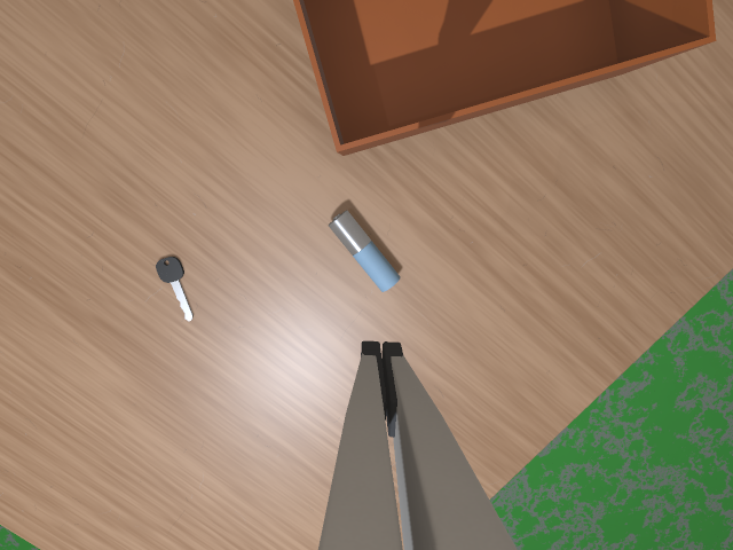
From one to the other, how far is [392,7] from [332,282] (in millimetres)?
198

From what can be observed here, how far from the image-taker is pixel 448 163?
1.110 feet

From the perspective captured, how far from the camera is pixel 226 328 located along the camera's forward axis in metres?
0.366

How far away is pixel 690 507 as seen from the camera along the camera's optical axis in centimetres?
135.8

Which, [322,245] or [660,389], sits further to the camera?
[660,389]

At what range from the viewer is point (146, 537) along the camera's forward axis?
1.349 feet

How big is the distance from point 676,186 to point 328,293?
275 millimetres

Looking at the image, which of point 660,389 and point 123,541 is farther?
point 660,389

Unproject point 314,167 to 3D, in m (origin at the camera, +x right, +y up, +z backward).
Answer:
(-0.038, 0.079, -0.338)

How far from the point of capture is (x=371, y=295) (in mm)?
361

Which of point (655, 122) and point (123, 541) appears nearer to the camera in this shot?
point (655, 122)

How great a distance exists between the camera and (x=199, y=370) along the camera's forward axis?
0.375m

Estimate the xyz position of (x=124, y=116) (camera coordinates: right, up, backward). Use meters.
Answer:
(-0.174, 0.114, -0.329)

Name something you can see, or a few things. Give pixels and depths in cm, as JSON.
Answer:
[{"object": "battery", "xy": [364, 251], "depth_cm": 33.5}, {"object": "key", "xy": [174, 277], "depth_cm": 35.3}]

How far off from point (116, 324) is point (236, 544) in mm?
225

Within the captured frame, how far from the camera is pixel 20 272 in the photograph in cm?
35.5

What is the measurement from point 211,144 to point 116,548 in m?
0.368

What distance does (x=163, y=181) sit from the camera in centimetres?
34.0
